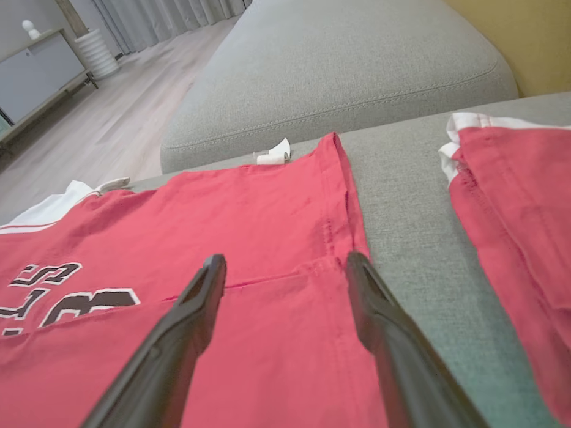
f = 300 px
the point at 268,68 camera range:
52 cm.
the point at 77,24 distance to camera:
270 cm.
closest to lens, the point at 7,139 or the point at 167,266:
The point at 167,266.
camera proximity the point at 11,29 vs the point at 359,131:
The point at 359,131.
sensor-to-point at 147,81 distance:
230 cm.
